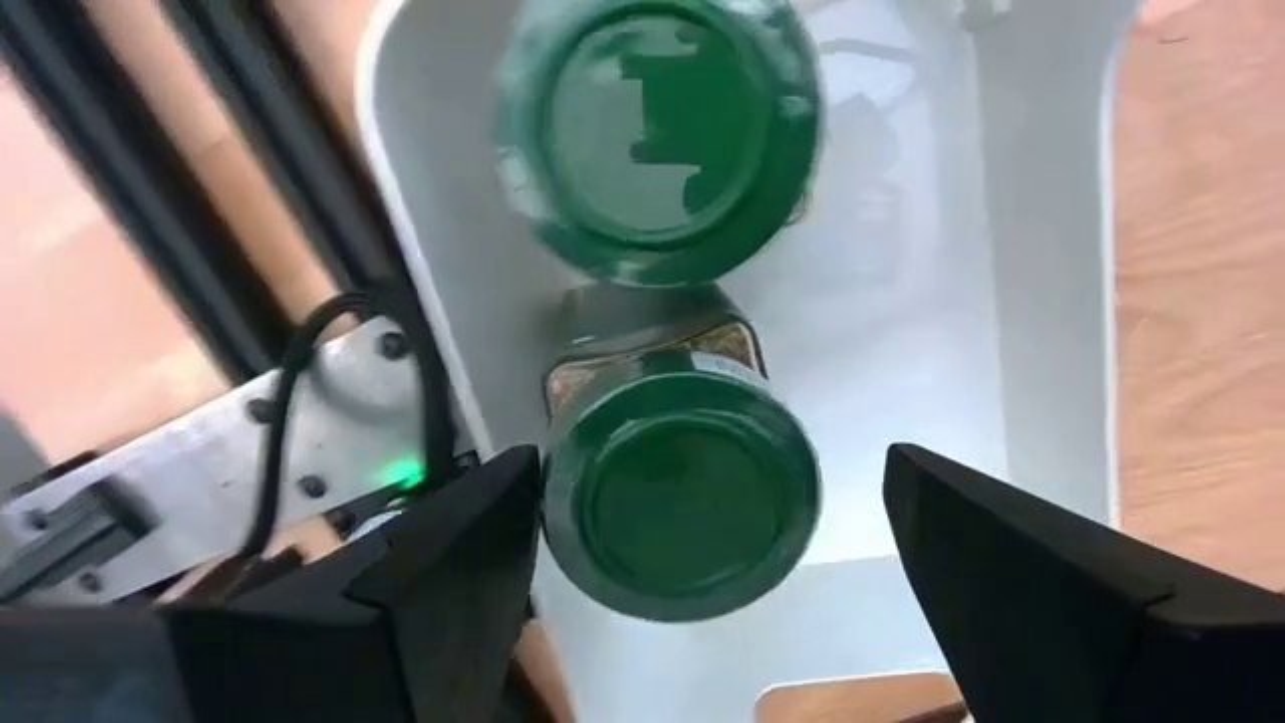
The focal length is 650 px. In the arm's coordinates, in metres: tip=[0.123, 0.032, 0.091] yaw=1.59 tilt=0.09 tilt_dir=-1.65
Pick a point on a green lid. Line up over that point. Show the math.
Green lid: at (679, 491)
Where the gripper would land: (707, 481)
Offset right in the picture ≈ -0.004 m
Offset up in the picture ≈ 0.007 m
Picture right, in the arm's axes = (cos(yaw), sin(yaw)) = (cos(1.59), sin(1.59)) = (-0.019, 1.000)
Picture up, in the arm's axes = (-sin(yaw), cos(yaw)) = (-1.000, -0.019)
Move = offset right × picture right + offset up × picture up = -0.004 × (-0.019, 1.000) + 0.007 × (-1.000, -0.019) = (-0.007, -0.004) m
Goal = tip + move = (0.123, 0.032) + (-0.007, -0.004) = (0.116, 0.028) m
Distance to move = √((-0.007)² + (-0.004)²) = 0.008 m
Lined up before moving (within 0.02 m)? 0.008 < 0.02, so yes
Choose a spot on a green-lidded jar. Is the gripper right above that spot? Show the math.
Green-lidded jar: at (657, 131)
Where the gripper would land: (707, 481)
Offset right in the picture ≈ -0.008 m
Offset up in the picture ≈ 0.055 m
Picture right, in the arm's axes = (cos(yaw), sin(yaw)) = (cos(1.59), sin(1.59)) = (-0.019, 1.000)
Picture up, in the arm's axes = (-sin(yaw), cos(yaw)) = (-1.000, -0.019)
Move = offset right × picture right + offset up × picture up = -0.008 × (-0.019, 1.000) + 0.055 × (-1.000, -0.019) = (-0.055, -0.009) m
Goal = tip + move = (0.123, 0.032) + (-0.055, -0.009) = (0.068, 0.023) m
Distance to move = √((-0.055)² + (-0.009)²) = 0.056 m
Lined up (within 0.02 m)? 0.056 ≥ 0.02, so no
